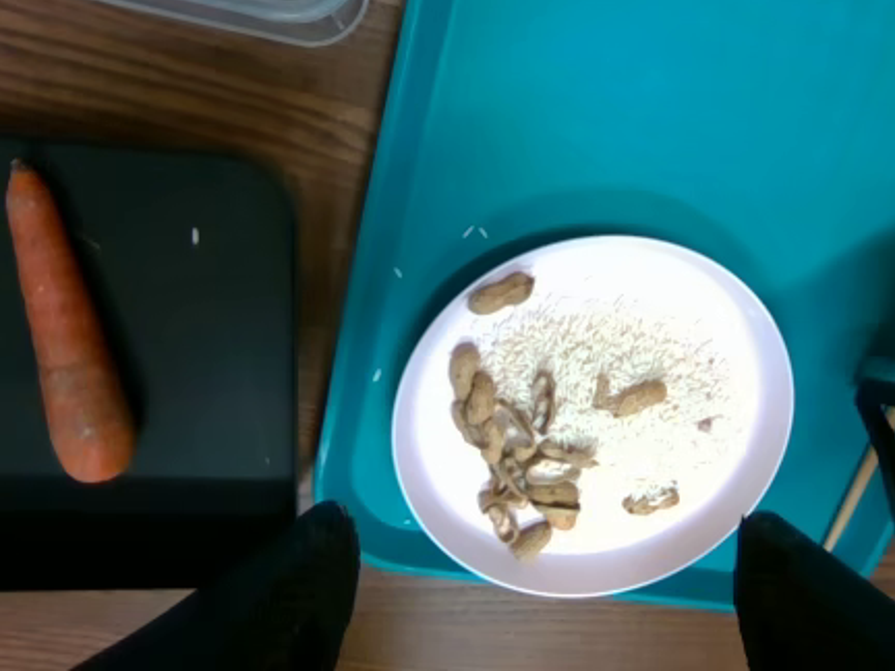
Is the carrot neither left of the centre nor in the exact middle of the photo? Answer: No
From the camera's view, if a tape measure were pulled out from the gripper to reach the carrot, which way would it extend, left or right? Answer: Left
